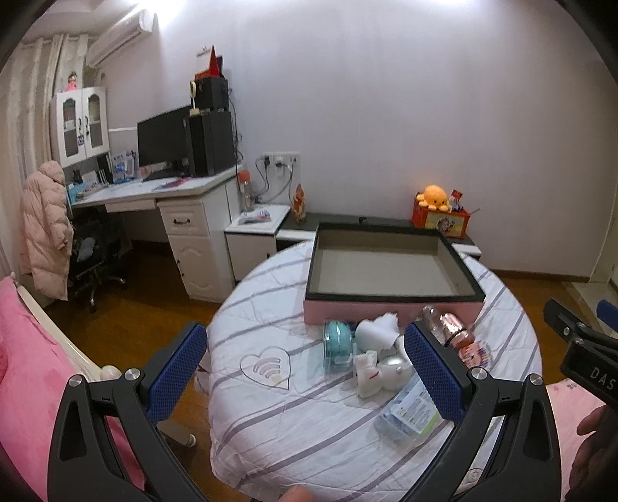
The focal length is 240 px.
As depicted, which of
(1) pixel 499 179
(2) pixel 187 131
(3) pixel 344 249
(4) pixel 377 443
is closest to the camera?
(4) pixel 377 443

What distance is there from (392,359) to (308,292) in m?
0.14

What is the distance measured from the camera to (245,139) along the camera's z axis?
1.36 meters

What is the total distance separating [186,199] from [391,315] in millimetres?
1071

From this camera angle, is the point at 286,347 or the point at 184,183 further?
the point at 184,183

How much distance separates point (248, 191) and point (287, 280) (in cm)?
113.8

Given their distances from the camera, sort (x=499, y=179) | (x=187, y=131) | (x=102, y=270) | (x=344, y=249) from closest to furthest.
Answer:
(x=344, y=249)
(x=187, y=131)
(x=499, y=179)
(x=102, y=270)

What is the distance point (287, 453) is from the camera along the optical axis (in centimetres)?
17.5

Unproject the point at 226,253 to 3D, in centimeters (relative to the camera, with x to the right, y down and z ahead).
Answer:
(-44.4, -0.7, 132.9)

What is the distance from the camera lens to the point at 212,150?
1.13m

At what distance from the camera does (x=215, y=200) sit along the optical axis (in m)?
1.17

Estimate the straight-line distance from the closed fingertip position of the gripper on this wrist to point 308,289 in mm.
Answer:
189

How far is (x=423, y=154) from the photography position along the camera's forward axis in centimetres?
121.7

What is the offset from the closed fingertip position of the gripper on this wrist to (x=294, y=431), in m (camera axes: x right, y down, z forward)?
(-0.009, 0.149, 0.067)

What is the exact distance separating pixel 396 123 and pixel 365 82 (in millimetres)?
305

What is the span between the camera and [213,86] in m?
0.98

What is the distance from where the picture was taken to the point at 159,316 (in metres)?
1.27

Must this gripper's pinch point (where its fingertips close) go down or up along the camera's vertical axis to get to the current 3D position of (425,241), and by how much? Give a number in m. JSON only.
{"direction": "up", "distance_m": 0.063}

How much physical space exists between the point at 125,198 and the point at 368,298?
1435mm

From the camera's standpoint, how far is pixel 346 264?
0.46 metres

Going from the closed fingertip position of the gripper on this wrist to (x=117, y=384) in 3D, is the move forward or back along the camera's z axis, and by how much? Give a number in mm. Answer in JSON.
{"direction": "back", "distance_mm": 78}

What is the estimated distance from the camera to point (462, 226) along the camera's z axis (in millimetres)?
1171

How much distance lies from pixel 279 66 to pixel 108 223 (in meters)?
1.66

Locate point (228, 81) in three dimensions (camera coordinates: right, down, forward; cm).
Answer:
(-47.2, -110.4, 116.7)

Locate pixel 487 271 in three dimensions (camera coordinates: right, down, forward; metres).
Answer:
(0.414, 0.037, 0.417)

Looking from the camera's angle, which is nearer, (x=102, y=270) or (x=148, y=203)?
(x=148, y=203)
